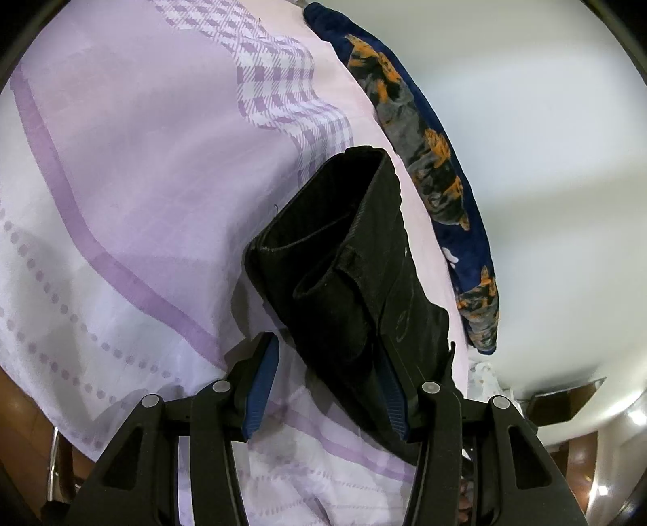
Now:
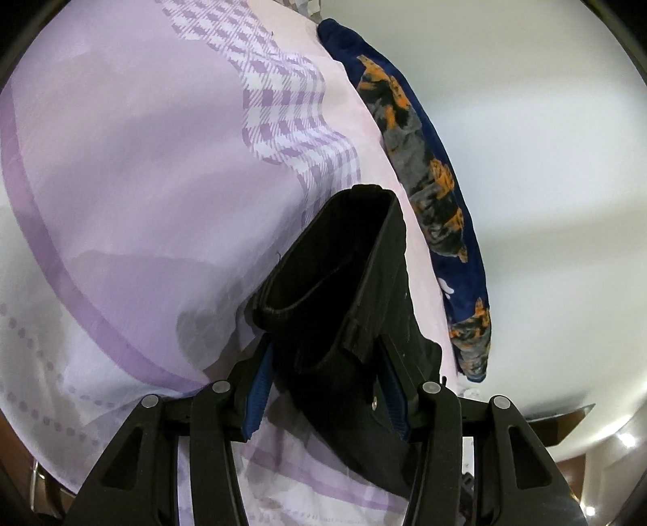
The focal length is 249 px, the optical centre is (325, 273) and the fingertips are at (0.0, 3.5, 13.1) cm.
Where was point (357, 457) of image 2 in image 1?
[368, 410]
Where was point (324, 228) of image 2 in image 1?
[320, 188]
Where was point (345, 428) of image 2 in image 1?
[353, 381]
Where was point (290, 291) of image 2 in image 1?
[287, 236]
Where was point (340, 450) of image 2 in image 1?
[349, 406]
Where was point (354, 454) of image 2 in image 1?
[365, 406]
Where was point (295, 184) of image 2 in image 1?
[289, 145]
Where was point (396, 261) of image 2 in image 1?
[391, 213]
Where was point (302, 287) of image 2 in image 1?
[299, 236]
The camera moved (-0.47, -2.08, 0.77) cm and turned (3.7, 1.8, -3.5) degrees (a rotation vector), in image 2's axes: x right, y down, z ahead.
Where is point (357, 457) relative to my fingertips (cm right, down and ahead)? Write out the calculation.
Match in image 1: (368, 410)
Lens distortion: too large to triangulate
Estimated depth ≈ 13.3 cm
Right of the camera ≈ 2.2 cm
Down from the camera ≈ 12.3 cm
From the fingertips = (right, down, depth) - fingertips = (2.2, 12.3, 13.3) - (0.0, 3.5, 13.1) = (2.2, 8.8, 0.2) cm
Between the fingers? no
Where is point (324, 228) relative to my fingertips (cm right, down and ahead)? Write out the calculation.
Match in image 1: (320, 188)
Lens distortion: too large to triangulate
Estimated depth ≈ 15.6 cm
Right of the camera = (x - centre x) · depth / focal length = (324 - 325) · 15.6 / 249 = -0.1 cm
Down from the camera = (y - centre y) · depth / focal length = (228 - 273) · 15.6 / 249 = -2.8 cm
From the fingertips = (right, down, depth) - fingertips = (-0.1, -2.8, 15.6) - (0.0, 3.5, 13.1) = (-0.1, -6.3, 2.5) cm
Between the fingers? no
